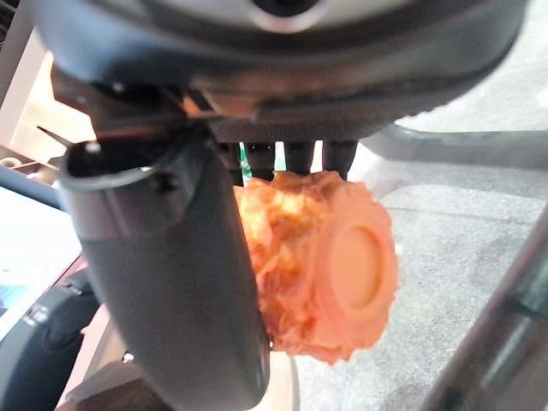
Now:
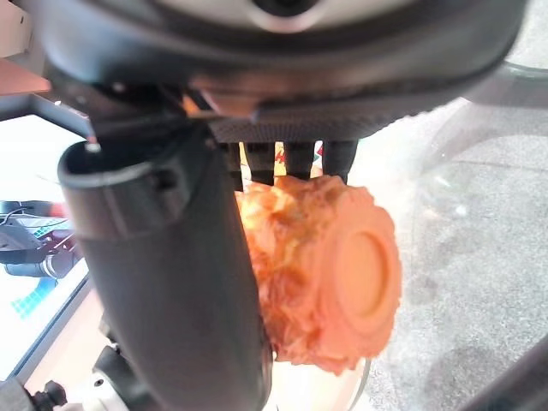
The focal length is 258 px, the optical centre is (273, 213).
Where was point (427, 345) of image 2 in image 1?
[373, 388]
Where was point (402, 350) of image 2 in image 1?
[351, 397]
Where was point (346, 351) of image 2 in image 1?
moved
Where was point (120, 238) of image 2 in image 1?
on the gripper
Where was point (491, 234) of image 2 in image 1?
[412, 271]
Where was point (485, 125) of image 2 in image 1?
[396, 176]
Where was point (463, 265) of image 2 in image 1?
[394, 302]
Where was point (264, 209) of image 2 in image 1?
moved
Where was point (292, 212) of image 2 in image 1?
moved
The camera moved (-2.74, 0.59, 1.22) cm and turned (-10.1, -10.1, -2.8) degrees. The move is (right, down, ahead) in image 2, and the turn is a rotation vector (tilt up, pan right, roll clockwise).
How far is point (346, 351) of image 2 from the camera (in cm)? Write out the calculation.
In image 1: it moved, so can't triangulate
Estimated depth ≈ 9.0 cm
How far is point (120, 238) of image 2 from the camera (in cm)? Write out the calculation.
In image 1: it moves with the camera, so can't triangulate
Estimated depth ≈ 4.7 cm
